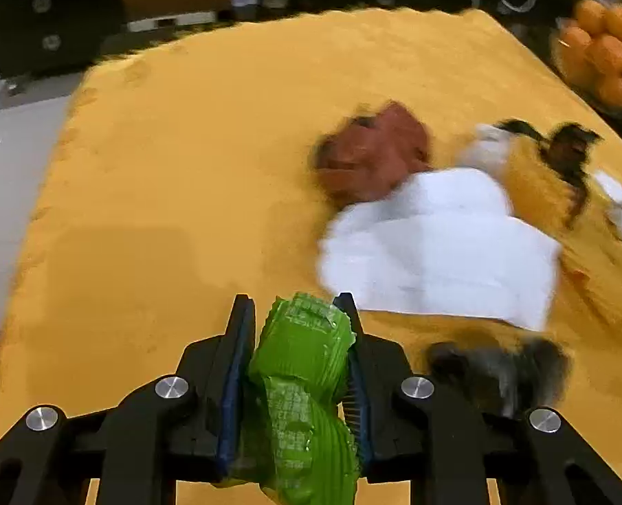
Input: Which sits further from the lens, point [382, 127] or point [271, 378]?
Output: point [382, 127]
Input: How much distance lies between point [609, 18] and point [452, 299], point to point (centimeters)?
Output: 43.0 cm
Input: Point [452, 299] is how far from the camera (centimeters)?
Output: 23.2 cm
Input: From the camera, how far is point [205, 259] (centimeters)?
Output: 26.4 cm
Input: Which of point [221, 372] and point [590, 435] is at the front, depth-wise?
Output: point [221, 372]
